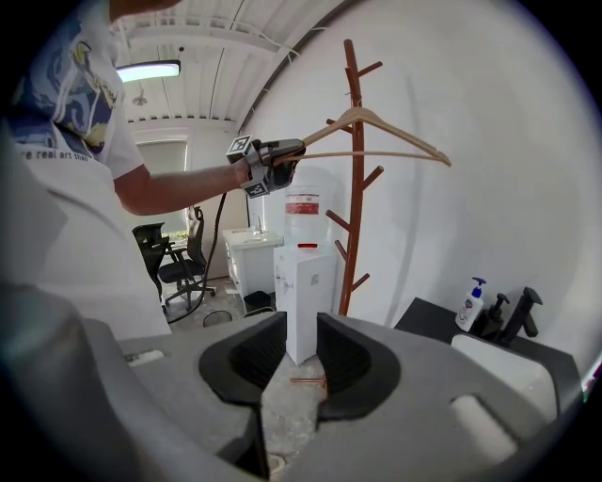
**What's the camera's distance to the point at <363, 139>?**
0.321 m.

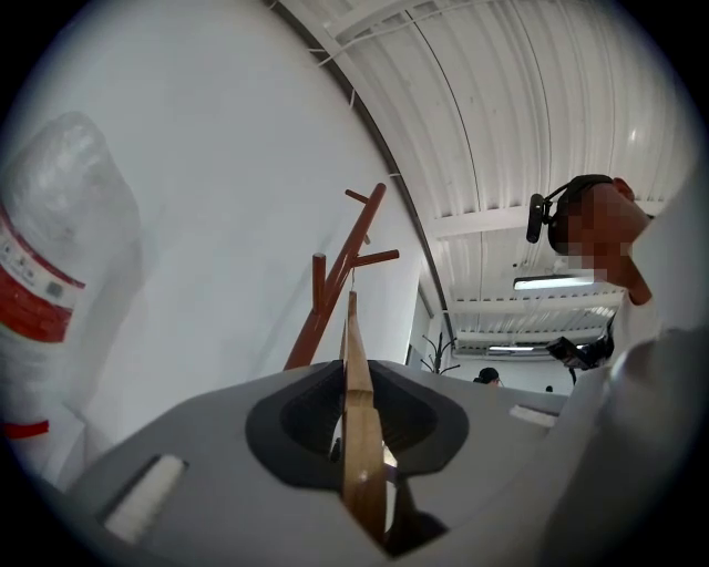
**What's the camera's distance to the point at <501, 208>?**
1.145 m.

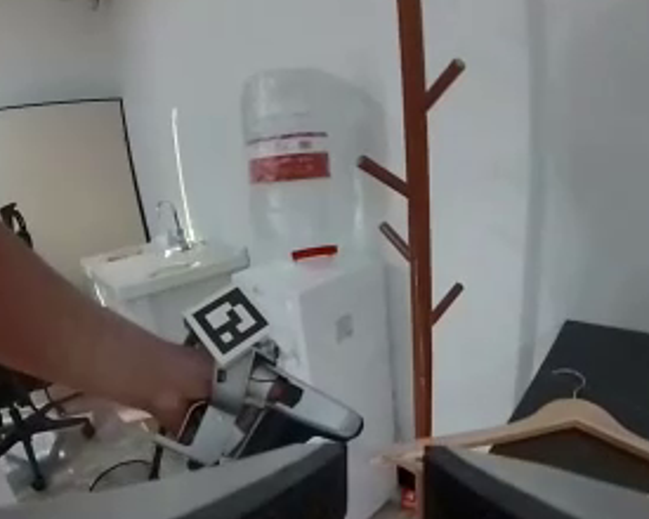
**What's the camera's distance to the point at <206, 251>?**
1.556 m.

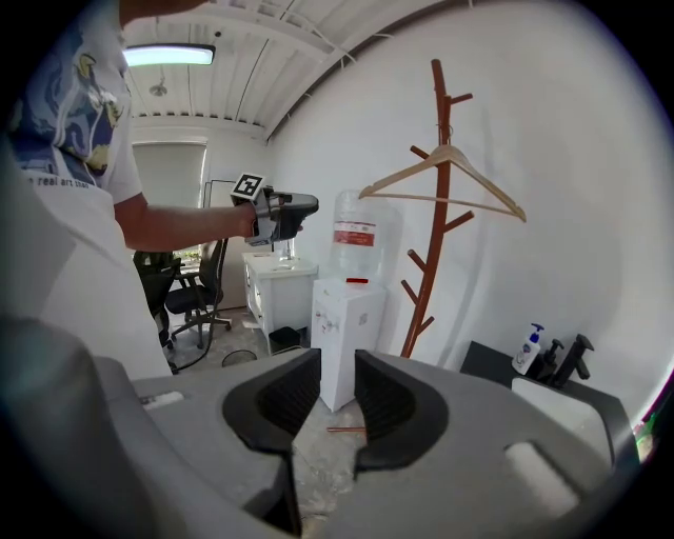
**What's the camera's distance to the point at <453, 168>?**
0.503 m.

